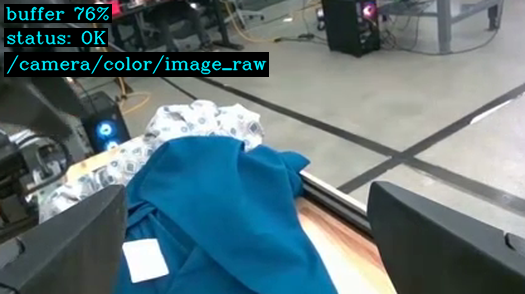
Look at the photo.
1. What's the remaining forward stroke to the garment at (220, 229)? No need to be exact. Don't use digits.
thirty centimetres
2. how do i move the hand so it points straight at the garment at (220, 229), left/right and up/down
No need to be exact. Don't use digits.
left: one centimetre, down: twenty centimetres
